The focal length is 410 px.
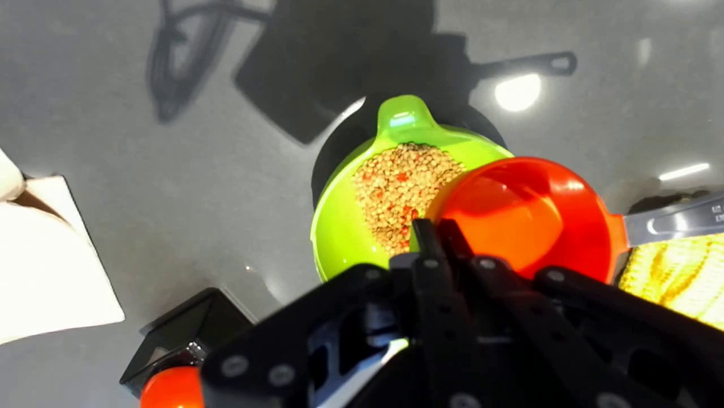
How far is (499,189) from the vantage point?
20.2 cm

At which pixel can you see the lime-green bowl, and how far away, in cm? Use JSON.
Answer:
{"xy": [340, 244], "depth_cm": 37.9}

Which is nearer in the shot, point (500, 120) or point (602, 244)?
point (602, 244)

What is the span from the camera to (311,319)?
0.324 ft

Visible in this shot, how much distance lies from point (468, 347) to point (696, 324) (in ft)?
0.201

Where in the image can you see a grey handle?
[676, 221]

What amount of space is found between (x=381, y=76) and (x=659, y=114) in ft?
0.859

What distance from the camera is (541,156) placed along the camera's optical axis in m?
0.398

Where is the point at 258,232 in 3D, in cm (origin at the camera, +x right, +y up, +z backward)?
(-10.4, -2.8, -41.5)

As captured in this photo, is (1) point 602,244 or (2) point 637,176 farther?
(2) point 637,176

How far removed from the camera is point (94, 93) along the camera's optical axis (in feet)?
1.158

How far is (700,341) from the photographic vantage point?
9.4cm

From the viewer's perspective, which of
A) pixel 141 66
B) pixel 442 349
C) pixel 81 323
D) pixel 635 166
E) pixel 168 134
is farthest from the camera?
pixel 81 323

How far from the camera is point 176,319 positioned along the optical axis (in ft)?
1.426

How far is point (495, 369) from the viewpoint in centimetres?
8.2

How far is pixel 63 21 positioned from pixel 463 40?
325mm

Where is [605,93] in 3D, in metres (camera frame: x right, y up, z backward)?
(0.220, 0.100, -0.375)

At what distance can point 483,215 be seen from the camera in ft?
0.656

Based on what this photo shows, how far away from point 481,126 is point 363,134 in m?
0.108
